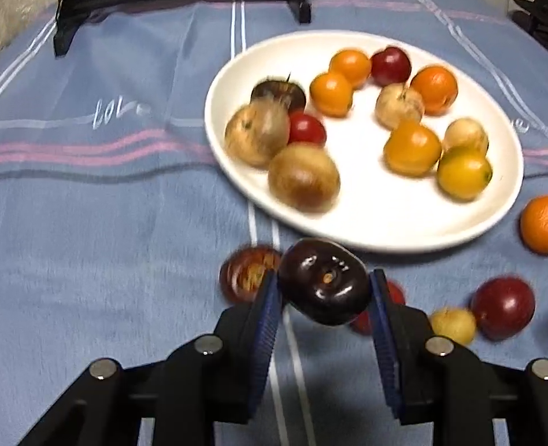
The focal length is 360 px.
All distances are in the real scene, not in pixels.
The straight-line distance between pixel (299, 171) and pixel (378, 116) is 0.113 m.
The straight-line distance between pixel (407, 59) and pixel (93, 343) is 0.336 m.
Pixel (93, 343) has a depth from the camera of 0.175 m.
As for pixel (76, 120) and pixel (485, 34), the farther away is pixel (485, 34).
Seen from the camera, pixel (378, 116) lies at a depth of 0.273 m.
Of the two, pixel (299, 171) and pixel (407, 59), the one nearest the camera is pixel (299, 171).
